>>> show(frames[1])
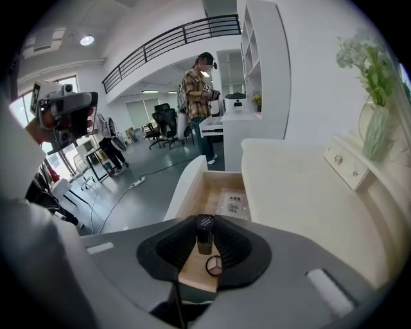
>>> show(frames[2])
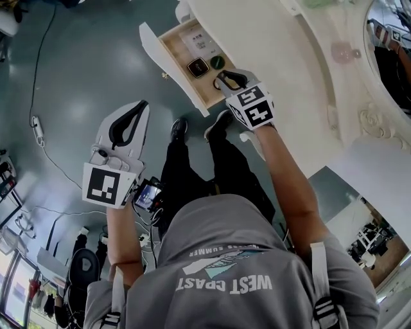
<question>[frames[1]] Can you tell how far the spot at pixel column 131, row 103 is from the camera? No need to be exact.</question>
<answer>Roughly 3.63 metres.</answer>
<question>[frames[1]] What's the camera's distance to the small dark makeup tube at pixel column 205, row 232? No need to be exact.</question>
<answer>Roughly 0.09 metres.</answer>
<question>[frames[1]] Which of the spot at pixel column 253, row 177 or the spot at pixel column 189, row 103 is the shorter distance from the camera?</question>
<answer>The spot at pixel column 253, row 177.</answer>
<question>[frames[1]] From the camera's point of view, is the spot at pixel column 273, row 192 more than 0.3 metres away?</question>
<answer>No.</answer>
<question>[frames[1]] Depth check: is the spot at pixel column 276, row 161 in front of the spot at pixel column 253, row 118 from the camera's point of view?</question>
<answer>Yes.</answer>
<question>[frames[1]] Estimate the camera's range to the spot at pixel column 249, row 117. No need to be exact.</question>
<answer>Roughly 0.82 metres.</answer>
